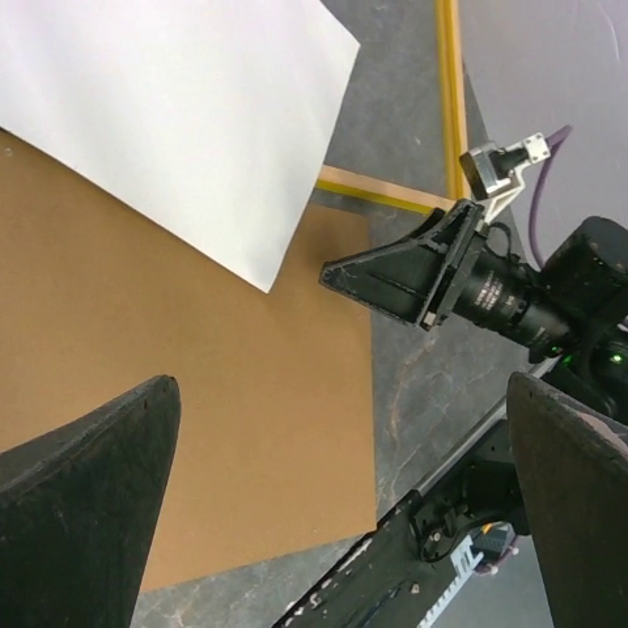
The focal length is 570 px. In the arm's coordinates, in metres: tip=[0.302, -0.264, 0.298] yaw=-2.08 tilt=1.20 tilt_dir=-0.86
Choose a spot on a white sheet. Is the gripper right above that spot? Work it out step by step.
White sheet: at (174, 94)
Going straight down, the gripper lands at: (54, 407)
Error right in the picture ≈ 0.065 m
Error up in the picture ≈ 0.241 m
Picture right, in the arm's axes = (cos(yaw), sin(yaw)) = (cos(-2.08), sin(-2.08)) = (-0.487, -0.873)
Picture up, in the arm's axes = (-sin(yaw), cos(yaw)) = (0.873, -0.487)
Move = error right × picture right + error up × picture up = 0.065 × (-0.487, -0.873) + 0.241 × (0.873, -0.487) = (0.179, -0.174) m
Goal = tip + move = (0.302, -0.264) + (0.179, -0.174) = (0.481, -0.438) m
Distance to move = √(0.179² + (-0.174)²) = 0.250 m
Lined up (within 0.02 m)? 0.250 ≥ 0.02, so no
